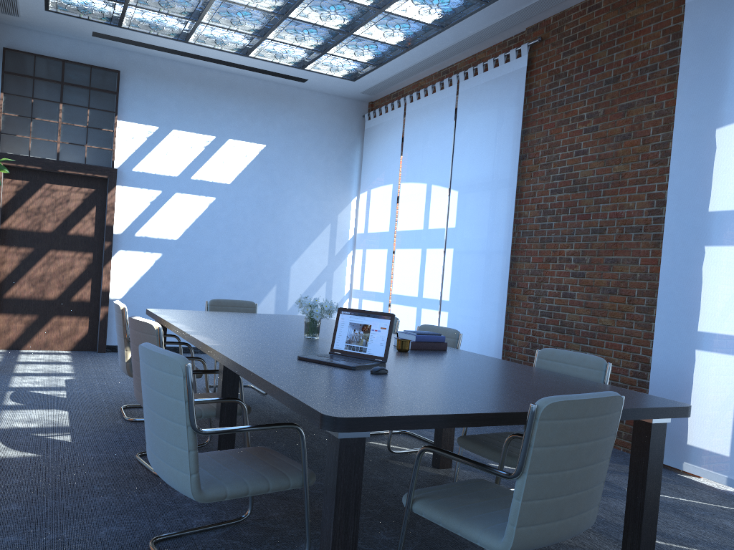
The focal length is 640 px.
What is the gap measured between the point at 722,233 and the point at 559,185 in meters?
1.84

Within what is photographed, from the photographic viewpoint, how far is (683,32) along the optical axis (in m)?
4.87

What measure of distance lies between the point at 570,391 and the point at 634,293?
261 centimetres

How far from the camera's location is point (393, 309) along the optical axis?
871 cm

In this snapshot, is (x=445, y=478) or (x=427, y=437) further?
(x=427, y=437)

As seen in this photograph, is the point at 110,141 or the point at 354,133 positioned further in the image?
the point at 354,133

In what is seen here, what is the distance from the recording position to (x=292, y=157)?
9459mm

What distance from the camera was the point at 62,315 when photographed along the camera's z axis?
8.28 meters

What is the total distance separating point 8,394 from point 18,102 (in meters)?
4.10

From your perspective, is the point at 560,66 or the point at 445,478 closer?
the point at 445,478

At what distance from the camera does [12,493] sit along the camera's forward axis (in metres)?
3.32

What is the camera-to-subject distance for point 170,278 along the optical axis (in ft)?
28.9

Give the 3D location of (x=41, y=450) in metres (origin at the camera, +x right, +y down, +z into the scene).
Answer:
(-2.09, 0.97, 4.07)

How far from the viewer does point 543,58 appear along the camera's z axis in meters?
6.38

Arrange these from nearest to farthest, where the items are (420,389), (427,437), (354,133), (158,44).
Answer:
(420,389)
(427,437)
(158,44)
(354,133)

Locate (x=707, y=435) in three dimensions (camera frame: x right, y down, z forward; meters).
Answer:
(2.42, 0.96, 4.52)

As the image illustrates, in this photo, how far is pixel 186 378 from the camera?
2.39 metres

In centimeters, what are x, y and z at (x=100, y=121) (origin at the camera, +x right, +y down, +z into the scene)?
(-345, -232, 824)

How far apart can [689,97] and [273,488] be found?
13.9 ft

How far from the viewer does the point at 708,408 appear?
4519 millimetres

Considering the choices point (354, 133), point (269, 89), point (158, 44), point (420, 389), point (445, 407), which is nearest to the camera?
point (445, 407)

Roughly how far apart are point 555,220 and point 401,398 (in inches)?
164

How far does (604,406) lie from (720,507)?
239cm
